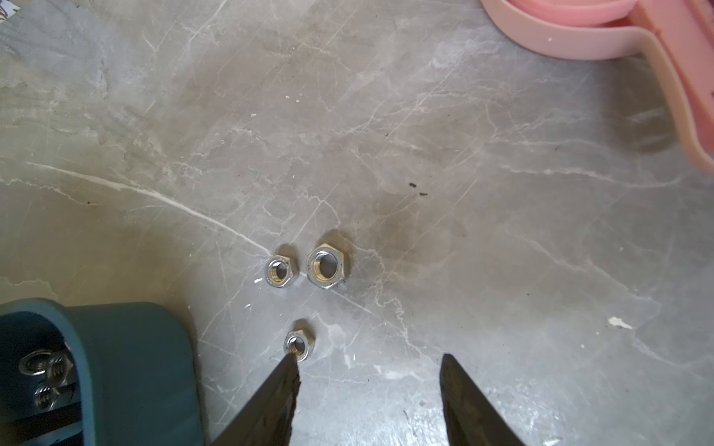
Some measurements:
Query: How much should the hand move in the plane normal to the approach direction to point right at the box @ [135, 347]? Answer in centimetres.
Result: Left: 12.9 cm; down: 3.3 cm
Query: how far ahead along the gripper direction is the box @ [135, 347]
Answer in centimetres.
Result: Around 3.4 cm
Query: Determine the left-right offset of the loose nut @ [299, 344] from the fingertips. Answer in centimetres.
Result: Left: 4.1 cm
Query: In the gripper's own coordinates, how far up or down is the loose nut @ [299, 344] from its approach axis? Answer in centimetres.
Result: Down: 5.0 cm
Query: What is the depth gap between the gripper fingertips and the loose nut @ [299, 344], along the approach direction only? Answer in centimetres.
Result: Around 5.0 cm
